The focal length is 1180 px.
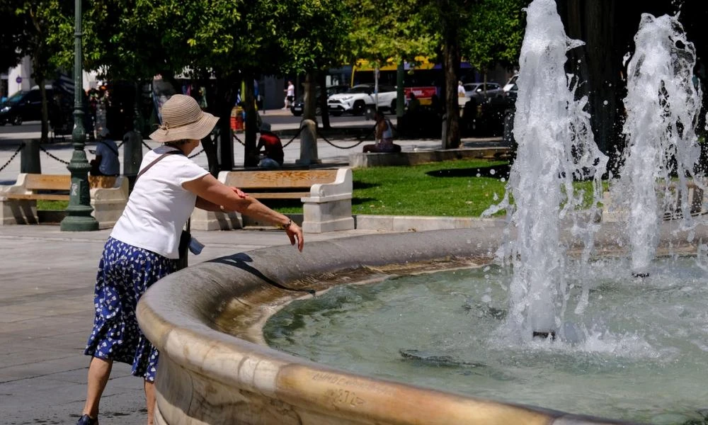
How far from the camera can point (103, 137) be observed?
17.7 meters

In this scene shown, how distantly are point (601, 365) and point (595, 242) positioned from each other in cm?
353

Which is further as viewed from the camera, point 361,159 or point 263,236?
point 361,159

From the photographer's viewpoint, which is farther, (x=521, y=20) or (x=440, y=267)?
(x=521, y=20)

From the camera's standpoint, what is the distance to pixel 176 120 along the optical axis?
18.0 feet

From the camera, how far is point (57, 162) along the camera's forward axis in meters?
29.4

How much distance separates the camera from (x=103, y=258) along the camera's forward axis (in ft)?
17.7

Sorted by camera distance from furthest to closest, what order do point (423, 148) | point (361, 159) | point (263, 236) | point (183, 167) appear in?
point (423, 148)
point (361, 159)
point (263, 236)
point (183, 167)

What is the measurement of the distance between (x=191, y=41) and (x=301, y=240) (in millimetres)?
12898

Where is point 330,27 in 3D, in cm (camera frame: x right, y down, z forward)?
(-39, -305, 1959)

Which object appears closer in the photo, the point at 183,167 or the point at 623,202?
the point at 183,167

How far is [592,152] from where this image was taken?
1833 cm

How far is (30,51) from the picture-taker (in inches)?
1538

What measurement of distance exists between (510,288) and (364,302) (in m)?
0.93

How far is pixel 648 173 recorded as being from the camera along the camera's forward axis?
406 inches

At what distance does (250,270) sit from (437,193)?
12.4 m

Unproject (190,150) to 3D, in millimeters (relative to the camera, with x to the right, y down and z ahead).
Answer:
(-767, -290, 5543)

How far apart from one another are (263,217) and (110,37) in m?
14.1

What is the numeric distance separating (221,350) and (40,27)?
1230 inches

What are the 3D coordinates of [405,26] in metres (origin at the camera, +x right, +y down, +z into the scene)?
(1.61, -5.82, 37.09)

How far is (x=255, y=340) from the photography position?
5617mm

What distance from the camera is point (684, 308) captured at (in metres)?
7.34

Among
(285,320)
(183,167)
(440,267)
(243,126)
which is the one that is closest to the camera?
(183,167)
